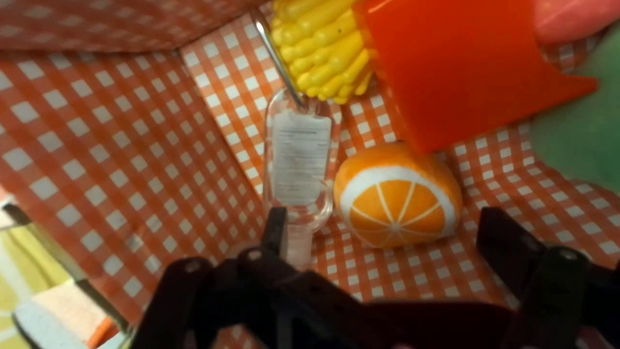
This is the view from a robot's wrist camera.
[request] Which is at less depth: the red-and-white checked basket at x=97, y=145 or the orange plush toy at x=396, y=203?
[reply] the red-and-white checked basket
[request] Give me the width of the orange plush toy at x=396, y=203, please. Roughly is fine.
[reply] 6 centimeters
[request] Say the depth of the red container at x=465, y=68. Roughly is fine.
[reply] 13 centimeters
